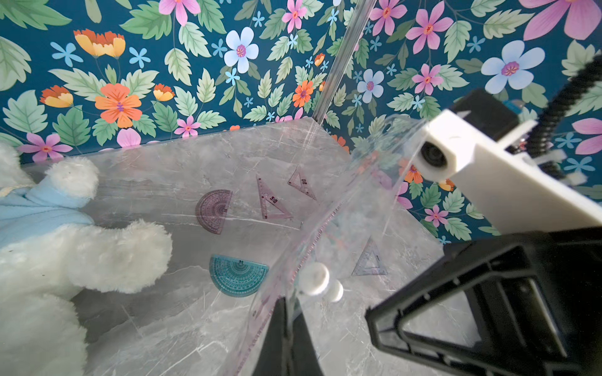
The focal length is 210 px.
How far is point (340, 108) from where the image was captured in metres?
0.755

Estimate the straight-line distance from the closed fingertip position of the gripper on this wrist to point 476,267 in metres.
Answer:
0.091

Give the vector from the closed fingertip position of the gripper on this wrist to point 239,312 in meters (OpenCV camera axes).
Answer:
(-0.078, 0.123, 0.220)

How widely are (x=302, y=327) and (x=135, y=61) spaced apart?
1.595 feet

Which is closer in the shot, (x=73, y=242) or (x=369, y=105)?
(x=73, y=242)

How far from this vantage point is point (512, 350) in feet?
0.298

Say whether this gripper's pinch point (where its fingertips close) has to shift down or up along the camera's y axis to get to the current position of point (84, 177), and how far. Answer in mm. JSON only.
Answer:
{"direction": "up", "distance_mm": 64}

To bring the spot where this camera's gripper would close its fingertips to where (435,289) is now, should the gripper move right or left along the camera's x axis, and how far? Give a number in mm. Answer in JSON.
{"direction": "right", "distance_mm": 73}

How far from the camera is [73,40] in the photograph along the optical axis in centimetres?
31.3

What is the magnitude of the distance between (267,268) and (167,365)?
0.173 metres

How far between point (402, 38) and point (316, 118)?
0.337 metres

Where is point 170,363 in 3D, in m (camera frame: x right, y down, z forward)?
(-0.148, 0.202, 0.259)

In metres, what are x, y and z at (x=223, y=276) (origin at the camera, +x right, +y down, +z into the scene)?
(-0.110, 0.133, 0.341)

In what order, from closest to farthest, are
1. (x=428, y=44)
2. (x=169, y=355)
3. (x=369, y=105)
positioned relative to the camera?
(x=169, y=355) → (x=428, y=44) → (x=369, y=105)

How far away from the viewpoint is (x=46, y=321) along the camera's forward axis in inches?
7.93

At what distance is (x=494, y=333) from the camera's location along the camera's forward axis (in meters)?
0.096

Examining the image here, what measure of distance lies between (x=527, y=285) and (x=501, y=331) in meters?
0.022

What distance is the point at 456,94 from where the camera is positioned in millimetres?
510

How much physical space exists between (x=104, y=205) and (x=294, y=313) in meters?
0.416

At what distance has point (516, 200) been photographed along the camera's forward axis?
0.353 ft

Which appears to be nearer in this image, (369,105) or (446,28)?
(446,28)

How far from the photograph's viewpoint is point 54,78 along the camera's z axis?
0.327 m

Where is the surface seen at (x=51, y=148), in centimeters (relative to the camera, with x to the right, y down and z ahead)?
(-43.3, -7.0, 37.9)

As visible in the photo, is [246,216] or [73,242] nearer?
[73,242]

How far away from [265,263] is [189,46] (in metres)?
0.416

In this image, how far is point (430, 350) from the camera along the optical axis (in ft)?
0.319

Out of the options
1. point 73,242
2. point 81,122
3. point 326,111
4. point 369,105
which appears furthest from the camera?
point 326,111
